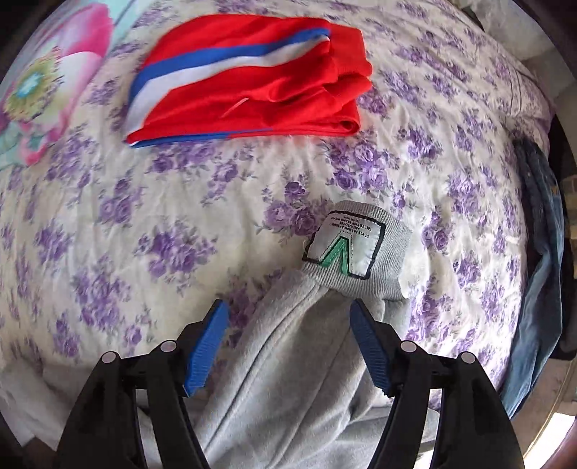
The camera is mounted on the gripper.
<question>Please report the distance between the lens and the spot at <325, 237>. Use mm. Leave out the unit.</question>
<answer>155</answer>
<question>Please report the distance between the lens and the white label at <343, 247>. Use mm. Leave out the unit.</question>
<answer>152</answer>
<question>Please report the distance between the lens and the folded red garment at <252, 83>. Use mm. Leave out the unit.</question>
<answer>148</answer>
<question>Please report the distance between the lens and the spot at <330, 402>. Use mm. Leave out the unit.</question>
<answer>126</answer>
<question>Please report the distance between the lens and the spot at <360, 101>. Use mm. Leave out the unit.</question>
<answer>195</answer>
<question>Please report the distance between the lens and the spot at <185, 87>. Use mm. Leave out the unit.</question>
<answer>139</answer>
